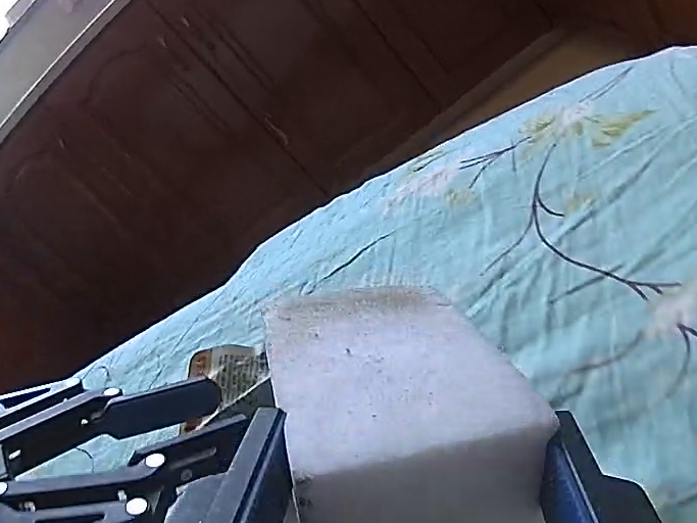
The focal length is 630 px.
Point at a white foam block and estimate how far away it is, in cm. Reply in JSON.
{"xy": [415, 433], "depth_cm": 10.8}
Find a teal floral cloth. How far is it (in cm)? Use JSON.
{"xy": [653, 230], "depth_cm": 22.5}
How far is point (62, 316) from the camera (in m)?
1.47
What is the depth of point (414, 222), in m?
0.35
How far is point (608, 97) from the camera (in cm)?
30.2
